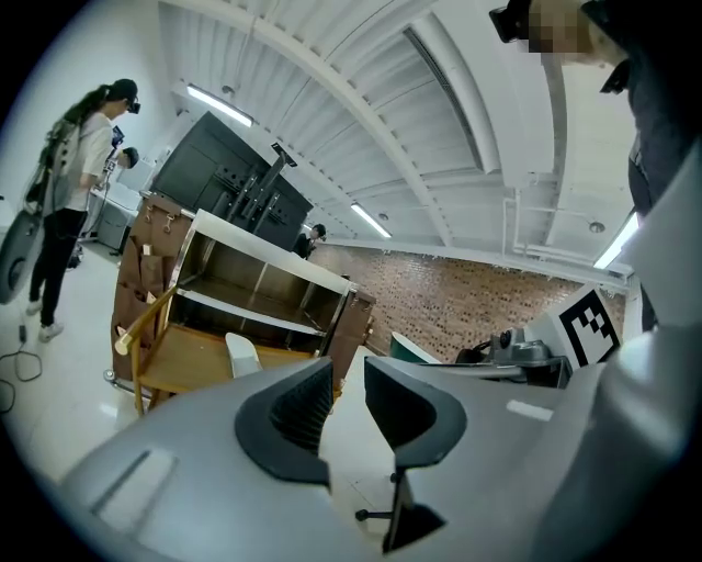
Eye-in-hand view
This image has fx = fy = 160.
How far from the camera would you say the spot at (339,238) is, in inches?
The spot at (339,238) sits 227.1 in from the camera.

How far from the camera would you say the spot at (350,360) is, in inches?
The spot at (350,360) sits 39.6 in from the camera.

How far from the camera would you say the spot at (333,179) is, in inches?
The spot at (333,179) sits 124.8 in from the camera.

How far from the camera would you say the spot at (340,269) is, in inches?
The spot at (340,269) sits 215.3 in from the camera.

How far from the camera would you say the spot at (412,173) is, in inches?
The spot at (412,173) sits 79.7 in from the camera.

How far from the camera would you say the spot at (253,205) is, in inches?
The spot at (253,205) sits 39.3 in from the camera.

